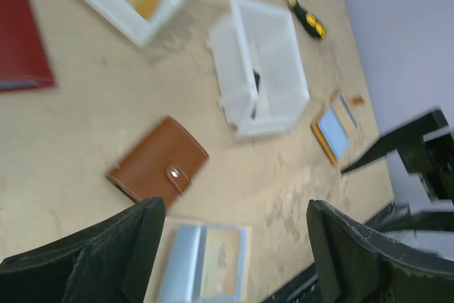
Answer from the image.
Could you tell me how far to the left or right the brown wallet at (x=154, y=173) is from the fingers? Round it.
The side offset from the fingertips to the brown wallet at (x=154, y=173) works out to 10 centimeters to the left.
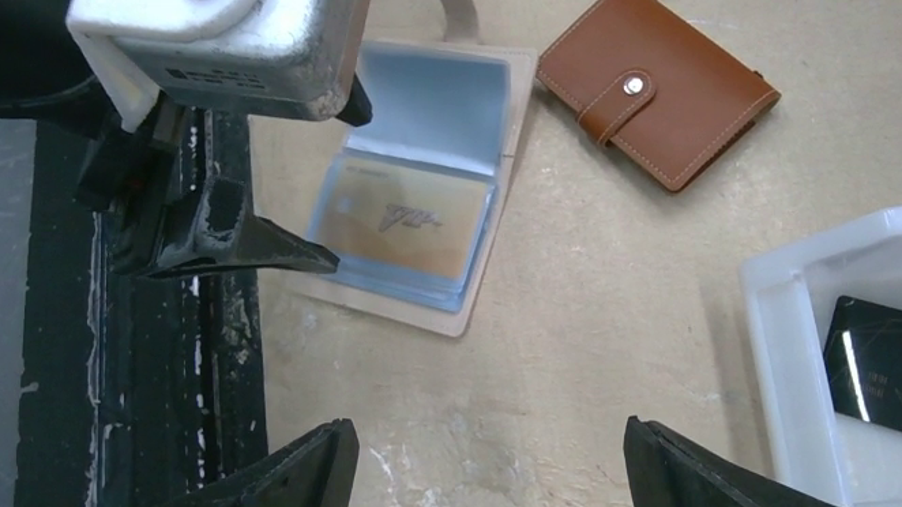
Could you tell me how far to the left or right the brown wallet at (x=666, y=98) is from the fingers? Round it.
The side offset from the fingertips to the brown wallet at (x=666, y=98) works out to 9 centimeters to the right.
